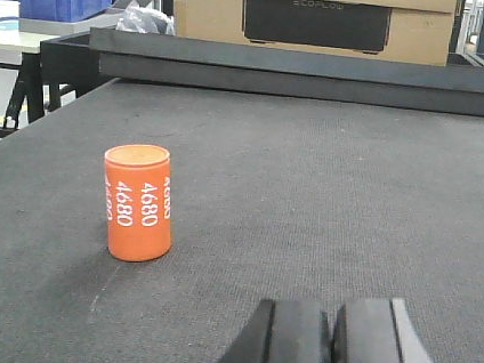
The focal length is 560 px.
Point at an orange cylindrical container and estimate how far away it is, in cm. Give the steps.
Pixel: (137, 167)
Endpoints: (136, 145), (139, 260)
Size in pixels = sqrt((139 - 136)^2 + (260 - 145)^2) = 115 px
Actual size: about 8.5 cm
Distance from the camera = focal length * actual size / size in pixels = 560 * 8.5 / 115 = 41.4 cm
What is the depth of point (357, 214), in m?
0.536
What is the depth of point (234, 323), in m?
0.359
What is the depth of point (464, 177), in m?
0.658
